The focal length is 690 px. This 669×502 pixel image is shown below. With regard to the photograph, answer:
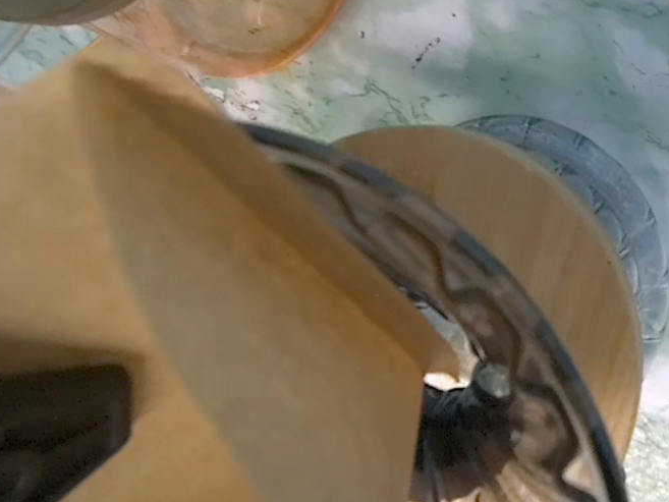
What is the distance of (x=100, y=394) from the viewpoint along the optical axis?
4.51 inches

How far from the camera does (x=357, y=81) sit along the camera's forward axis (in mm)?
272

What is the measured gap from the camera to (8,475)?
0.11 metres

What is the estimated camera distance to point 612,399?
0.14m

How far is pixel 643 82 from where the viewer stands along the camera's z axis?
218 mm

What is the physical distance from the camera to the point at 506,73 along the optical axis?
0.794 ft

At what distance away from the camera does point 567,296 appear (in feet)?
0.45

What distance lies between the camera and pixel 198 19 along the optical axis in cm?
29.8
